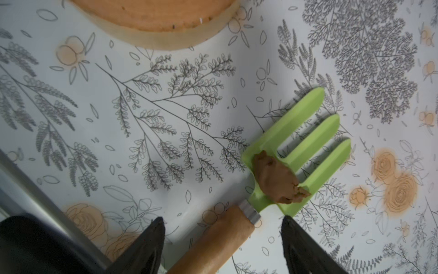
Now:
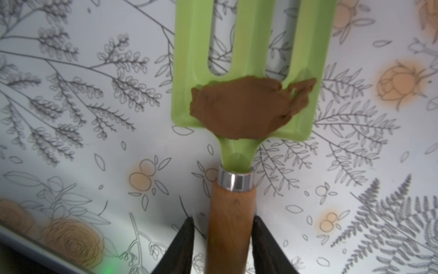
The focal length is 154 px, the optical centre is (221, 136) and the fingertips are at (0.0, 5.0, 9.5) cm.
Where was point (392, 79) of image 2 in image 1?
[356, 193]
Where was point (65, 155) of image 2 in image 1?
[164, 185]
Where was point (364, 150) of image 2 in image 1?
[337, 227]
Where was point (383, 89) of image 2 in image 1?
[352, 197]
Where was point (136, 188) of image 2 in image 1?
[205, 221]
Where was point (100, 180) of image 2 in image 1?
[182, 209]
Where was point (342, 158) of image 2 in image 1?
[326, 229]
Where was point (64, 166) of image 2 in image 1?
[160, 193]
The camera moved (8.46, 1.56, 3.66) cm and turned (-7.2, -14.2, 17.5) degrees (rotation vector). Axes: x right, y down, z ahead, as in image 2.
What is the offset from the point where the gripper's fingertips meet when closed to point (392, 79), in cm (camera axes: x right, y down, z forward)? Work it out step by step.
Match in image 1: (356, 193)
Lens distortion: small
With the camera's turn undone = (356, 193) rotated by (7.2, 14.2, -17.5) degrees = (452, 125)
Parallax in x = 452 - 392 = 60 px
Pixels from centre = 452 - 221 = 231 px
Depth = (focal length * move right - pixels from centre * move ahead) / parallax = (154 * 8.46 - 231 * 3.66) / 60 = (1302.84 - 845.46) / 60 = 457.38 / 60 = 7.6 cm
Right of the camera: about 8.5 cm
Down from the camera: about -2.6 cm
Offset = (right, down, depth) - fingertips = (8.5, -2.6, 7.6) - (0.0, 5.0, 9.5) = (8.5, -7.6, -1.9) cm
Between the fingers? no
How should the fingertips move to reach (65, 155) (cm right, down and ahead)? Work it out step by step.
Match in image 1: (164, 185)
Lens distortion: small
With the camera's turn undone = (164, 185) rotated by (7.2, 14.2, -17.5) degrees = (218, 171)
Parallax in x = 218 - 65 = 153 px
Pixels from centre = 218 - 221 = -3 px
Depth = (focal length * move right - pixels from centre * move ahead) / parallax = (154 * 8.46 - (-3) * 3.66) / 153 = (1302.84 - (-10.98)) / 153 = 1313.82 / 153 = 8.6 cm
Right of the camera = (x - centre x) * depth / focal length = (65 - 221) * 8.6 / 154 = -8.7 cm
Down from the camera = (y - centre y) * depth / focal length = (155 - 136) * 8.6 / 154 = 1.1 cm
Offset = (right, down, depth) - fingertips = (-8.7, 1.1, 8.6) - (0.0, 5.0, 9.5) = (-8.7, -3.9, -0.9) cm
Between the fingers? no
